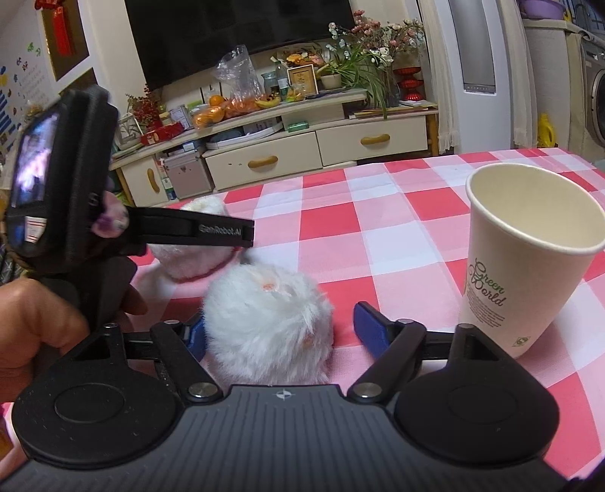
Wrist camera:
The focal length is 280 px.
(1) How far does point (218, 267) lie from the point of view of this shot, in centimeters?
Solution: 23.4 cm
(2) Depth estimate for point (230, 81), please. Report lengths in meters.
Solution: 1.053 m
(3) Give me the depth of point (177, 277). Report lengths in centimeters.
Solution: 22.8 cm
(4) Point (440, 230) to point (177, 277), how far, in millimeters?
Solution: 223 mm
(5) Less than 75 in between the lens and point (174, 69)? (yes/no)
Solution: yes
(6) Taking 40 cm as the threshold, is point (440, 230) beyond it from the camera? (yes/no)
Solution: no
